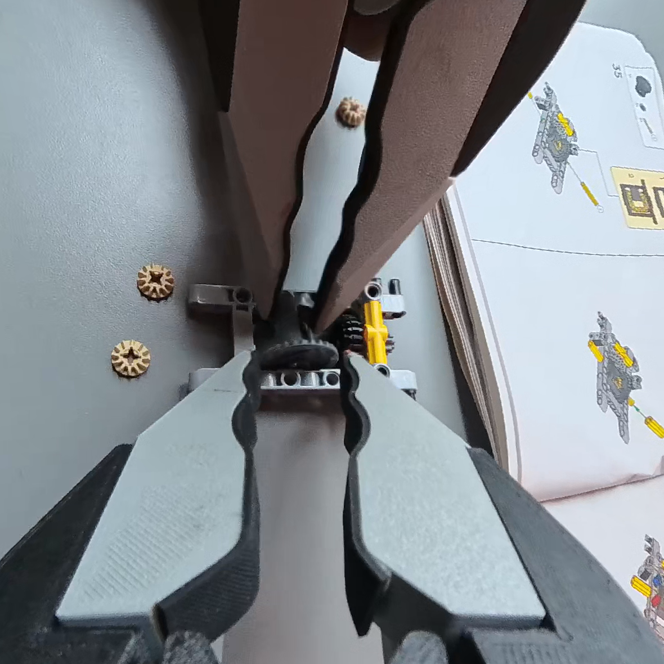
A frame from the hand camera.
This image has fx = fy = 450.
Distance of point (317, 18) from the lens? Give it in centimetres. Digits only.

12.0

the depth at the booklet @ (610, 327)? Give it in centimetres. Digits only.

24.9

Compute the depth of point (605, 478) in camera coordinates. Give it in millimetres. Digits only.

211

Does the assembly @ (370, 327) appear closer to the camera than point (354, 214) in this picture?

no

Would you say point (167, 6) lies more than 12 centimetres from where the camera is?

yes

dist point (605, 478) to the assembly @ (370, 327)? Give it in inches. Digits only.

5.4

